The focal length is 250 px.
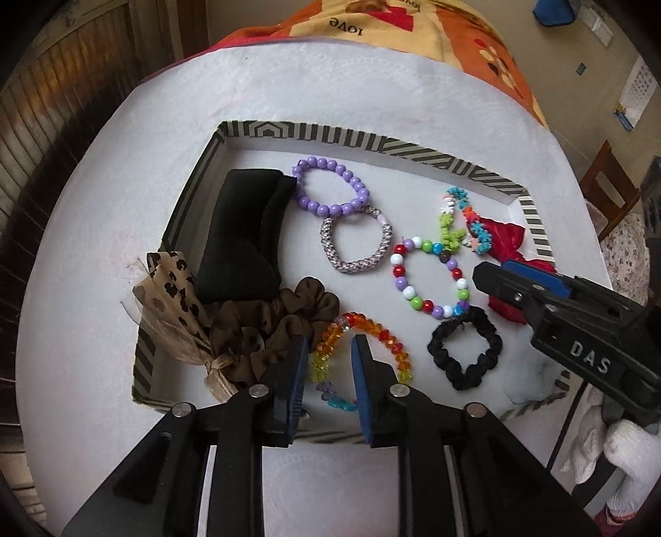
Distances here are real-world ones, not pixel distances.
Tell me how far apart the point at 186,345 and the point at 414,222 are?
19.1 centimetres

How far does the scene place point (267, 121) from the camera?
0.182 m

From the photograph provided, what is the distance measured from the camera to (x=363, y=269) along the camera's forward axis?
178 millimetres

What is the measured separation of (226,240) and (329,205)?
0.304 ft

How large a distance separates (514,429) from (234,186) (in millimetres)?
300

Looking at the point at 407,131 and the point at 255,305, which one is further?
the point at 407,131

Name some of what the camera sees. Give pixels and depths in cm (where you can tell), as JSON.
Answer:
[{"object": "orange-rainbow crystal bracelet", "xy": [372, 330]}, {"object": "leopard bow", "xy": [173, 289], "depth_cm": 10.8}, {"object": "multicolour bead bracelet", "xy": [430, 276]}, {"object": "purple bead bracelet", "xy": [330, 192]}, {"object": "woven silver bracelet", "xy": [351, 238]}, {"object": "red bow", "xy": [508, 238], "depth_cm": 20.0}]

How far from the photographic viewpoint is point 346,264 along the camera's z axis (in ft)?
0.575

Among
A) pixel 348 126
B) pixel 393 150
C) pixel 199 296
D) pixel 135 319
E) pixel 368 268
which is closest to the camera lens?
pixel 135 319

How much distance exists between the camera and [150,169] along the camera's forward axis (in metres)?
0.189

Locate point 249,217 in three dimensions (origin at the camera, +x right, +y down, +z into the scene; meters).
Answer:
(-0.051, -0.037, 0.151)

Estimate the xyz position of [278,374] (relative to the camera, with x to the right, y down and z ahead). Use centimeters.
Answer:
(-1.9, 3.6, 8.8)

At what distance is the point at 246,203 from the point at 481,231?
194 millimetres

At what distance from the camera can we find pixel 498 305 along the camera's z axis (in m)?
0.172

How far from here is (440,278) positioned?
0.190m

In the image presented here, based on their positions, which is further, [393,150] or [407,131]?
[407,131]

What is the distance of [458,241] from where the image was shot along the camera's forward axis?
0.207 meters

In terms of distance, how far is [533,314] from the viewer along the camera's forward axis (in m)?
0.092
